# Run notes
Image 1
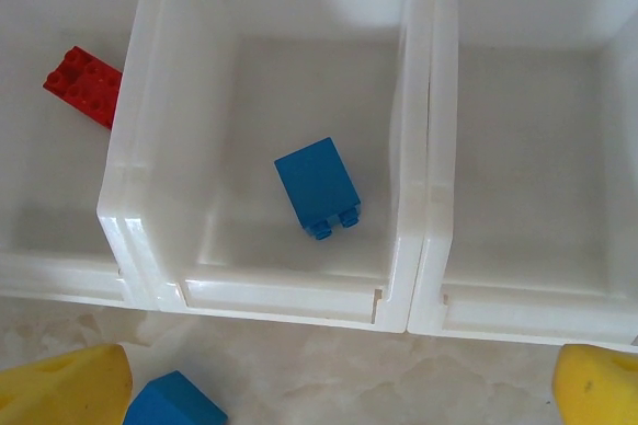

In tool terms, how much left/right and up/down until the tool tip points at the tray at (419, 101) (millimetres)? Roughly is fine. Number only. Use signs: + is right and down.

(+32, -34)

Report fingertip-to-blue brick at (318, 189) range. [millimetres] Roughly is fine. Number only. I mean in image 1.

131

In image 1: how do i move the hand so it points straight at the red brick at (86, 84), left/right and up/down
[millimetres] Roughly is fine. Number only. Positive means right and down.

(-147, -27)

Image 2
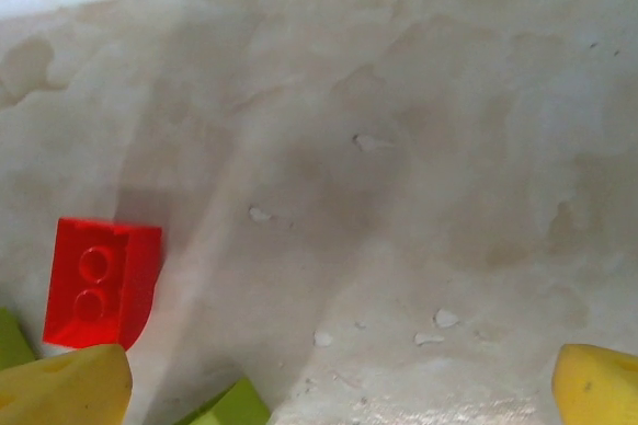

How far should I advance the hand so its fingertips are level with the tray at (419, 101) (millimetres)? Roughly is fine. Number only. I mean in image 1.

107

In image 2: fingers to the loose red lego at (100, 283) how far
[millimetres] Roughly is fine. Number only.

112

